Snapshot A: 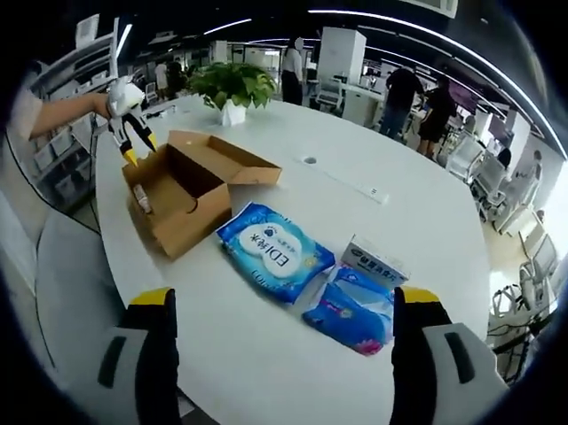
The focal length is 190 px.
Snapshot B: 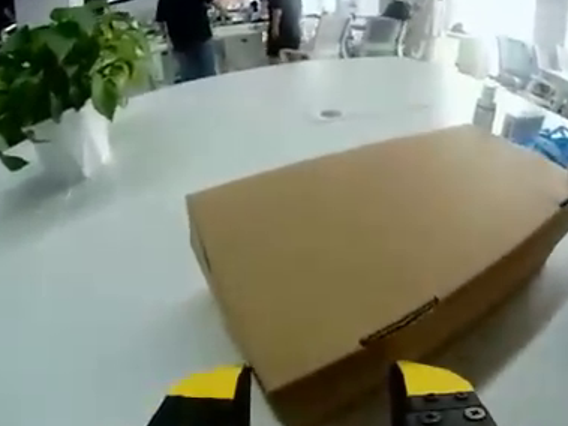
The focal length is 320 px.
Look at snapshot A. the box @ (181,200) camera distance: 397mm
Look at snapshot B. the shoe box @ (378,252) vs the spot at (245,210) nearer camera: the shoe box @ (378,252)
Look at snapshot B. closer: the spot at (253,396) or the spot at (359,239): the spot at (359,239)
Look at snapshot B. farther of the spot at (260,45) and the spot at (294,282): the spot at (260,45)
